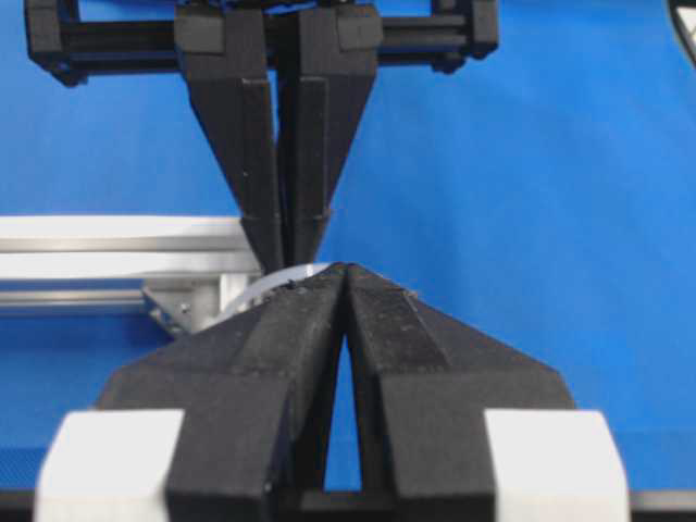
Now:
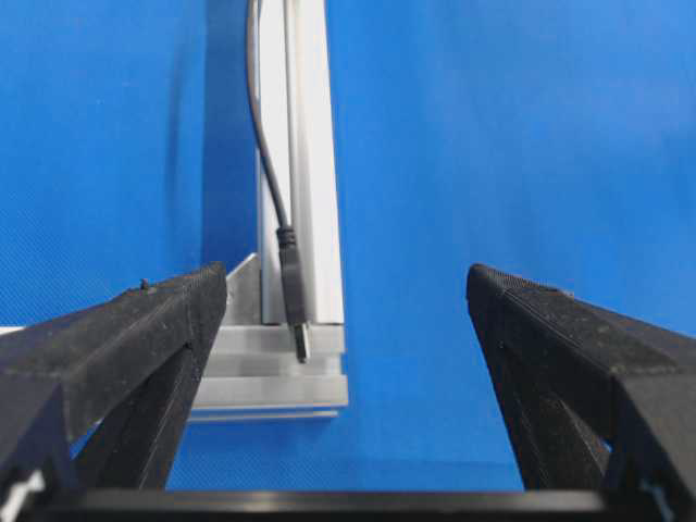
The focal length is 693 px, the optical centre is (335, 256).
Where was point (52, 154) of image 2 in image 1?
out of view
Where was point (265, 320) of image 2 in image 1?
out of view
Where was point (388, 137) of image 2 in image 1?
out of view
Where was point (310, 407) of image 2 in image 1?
out of view
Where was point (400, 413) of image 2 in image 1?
out of view
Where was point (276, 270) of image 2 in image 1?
out of view
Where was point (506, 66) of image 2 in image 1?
out of view
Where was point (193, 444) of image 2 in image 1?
out of view
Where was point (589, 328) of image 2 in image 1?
on the gripper
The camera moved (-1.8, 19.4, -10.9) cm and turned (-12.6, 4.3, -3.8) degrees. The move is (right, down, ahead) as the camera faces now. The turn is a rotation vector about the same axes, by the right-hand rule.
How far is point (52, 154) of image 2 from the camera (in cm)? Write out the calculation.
Same point in image 1: out of view, so can't triangulate
Estimated depth ~ 29.3 cm
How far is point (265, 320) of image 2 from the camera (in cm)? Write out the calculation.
Same point in image 1: out of view, so can't triangulate
Estimated depth ~ 25.8 cm
